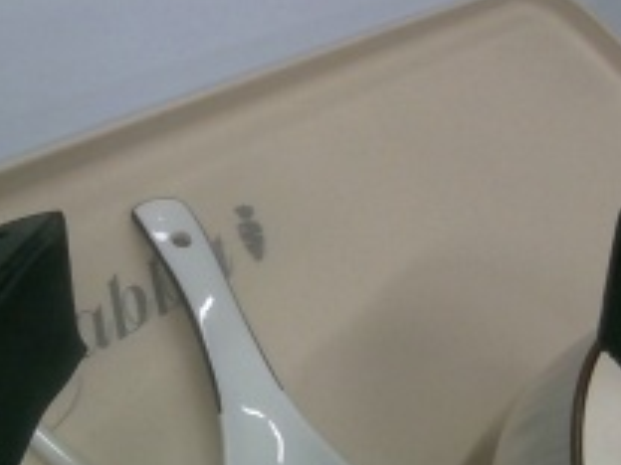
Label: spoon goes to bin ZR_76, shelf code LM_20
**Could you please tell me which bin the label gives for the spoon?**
ZR_76

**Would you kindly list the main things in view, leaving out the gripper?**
Tray, white spoon, part of a dark-rimmed round dish

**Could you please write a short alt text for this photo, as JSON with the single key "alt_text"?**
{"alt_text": "A white spoon with a hole in its handle lies on a beige tray with grey lettering, between dark gripper fingers."}

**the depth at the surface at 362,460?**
~18.7 centimetres.

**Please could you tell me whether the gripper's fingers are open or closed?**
Open

